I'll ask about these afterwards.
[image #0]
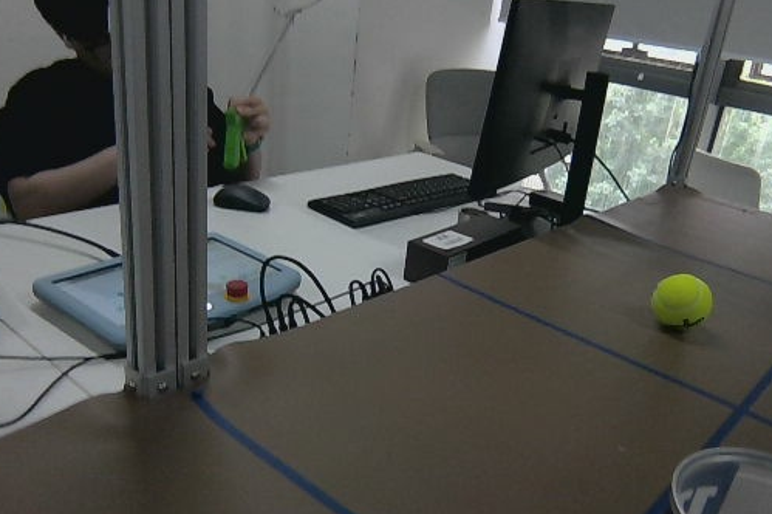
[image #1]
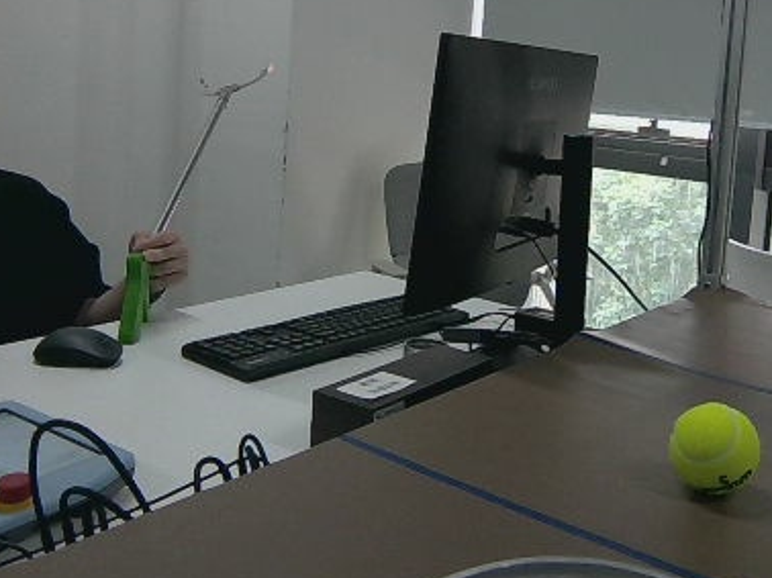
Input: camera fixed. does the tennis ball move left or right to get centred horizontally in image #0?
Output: left
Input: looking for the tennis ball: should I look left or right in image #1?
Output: right
